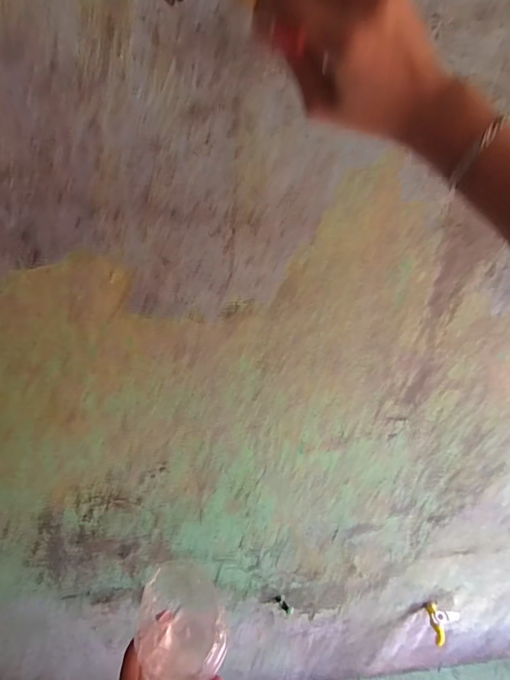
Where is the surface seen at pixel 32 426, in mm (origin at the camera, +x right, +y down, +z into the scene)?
(-294, 114, 552)

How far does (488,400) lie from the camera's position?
2.200 feet

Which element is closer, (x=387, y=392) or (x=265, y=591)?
(x=387, y=392)

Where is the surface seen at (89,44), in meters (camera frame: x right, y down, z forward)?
(-0.132, -0.235, 0.333)

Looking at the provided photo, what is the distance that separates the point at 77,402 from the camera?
542 mm

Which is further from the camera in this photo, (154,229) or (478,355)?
(478,355)

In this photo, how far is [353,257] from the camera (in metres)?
0.478

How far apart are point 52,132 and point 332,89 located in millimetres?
252

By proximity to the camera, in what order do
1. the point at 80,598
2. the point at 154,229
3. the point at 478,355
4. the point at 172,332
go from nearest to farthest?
1. the point at 154,229
2. the point at 172,332
3. the point at 478,355
4. the point at 80,598

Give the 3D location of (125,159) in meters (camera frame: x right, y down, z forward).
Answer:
(-0.119, -0.166, 0.386)

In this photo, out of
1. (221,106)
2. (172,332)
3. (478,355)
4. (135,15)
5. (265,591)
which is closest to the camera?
(135,15)

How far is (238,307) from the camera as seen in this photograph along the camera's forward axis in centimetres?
49.7

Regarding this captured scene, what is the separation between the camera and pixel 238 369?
0.549 metres

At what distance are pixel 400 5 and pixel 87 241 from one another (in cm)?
32.7

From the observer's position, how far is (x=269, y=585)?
2.874 feet

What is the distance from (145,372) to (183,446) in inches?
5.97

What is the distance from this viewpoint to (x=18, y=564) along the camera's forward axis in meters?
0.704

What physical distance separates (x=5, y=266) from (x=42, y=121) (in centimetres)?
14.9

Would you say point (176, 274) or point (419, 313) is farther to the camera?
point (419, 313)

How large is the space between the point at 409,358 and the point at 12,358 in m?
0.508

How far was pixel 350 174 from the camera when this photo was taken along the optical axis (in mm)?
423

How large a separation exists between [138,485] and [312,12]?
0.614m

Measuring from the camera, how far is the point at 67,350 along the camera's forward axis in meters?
0.497
